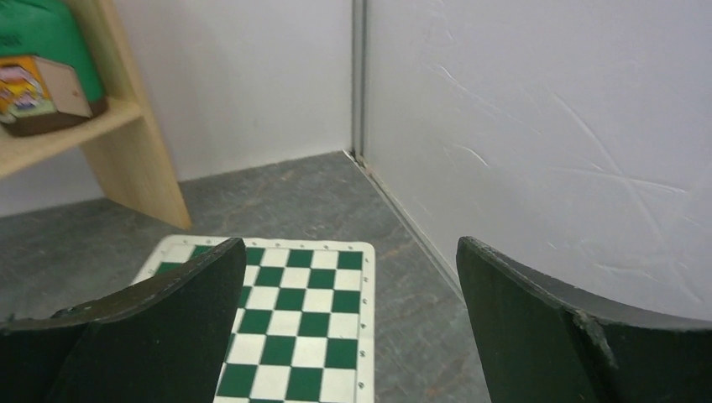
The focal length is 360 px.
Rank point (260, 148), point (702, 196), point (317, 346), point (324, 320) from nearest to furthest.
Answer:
point (702, 196) → point (317, 346) → point (324, 320) → point (260, 148)

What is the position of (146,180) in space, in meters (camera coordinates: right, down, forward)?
(-0.322, -0.035, 0.558)

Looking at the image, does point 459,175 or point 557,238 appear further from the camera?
point 459,175

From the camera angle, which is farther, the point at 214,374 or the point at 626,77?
the point at 626,77

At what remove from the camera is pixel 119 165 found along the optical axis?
0.569m

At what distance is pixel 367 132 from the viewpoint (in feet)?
2.513

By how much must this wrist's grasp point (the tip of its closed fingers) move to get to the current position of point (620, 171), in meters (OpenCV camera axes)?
(0.213, -0.042, 0.136)

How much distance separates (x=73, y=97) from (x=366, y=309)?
41.8cm

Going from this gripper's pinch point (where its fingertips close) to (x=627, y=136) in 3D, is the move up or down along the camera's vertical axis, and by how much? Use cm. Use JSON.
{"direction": "up", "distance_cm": 6.8}

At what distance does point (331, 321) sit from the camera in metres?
0.453

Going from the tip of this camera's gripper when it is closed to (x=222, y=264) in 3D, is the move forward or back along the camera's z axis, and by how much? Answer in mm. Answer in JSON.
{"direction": "back", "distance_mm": 26}

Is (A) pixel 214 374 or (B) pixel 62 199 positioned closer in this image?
(A) pixel 214 374

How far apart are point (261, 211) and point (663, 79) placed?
21.30 inches

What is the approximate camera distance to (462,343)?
43.4 centimetres

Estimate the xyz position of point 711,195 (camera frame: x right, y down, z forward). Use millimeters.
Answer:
(233, -5, 235)

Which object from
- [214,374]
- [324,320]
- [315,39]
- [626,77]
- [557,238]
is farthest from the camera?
[315,39]

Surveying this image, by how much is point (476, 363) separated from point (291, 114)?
1.827ft

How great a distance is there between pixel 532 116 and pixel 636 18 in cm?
11.4

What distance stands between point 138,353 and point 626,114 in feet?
1.102

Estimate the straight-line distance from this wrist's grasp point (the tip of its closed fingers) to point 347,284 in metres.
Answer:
0.363

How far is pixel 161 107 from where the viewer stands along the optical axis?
25.19 inches

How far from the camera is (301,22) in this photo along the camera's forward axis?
647 mm

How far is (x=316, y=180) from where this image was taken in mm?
705

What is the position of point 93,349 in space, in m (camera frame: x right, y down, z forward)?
(-0.046, 0.026, 0.063)

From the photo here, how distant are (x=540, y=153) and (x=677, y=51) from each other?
0.439ft

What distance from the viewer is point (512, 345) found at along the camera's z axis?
9.8 centimetres

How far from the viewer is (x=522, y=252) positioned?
0.407 m
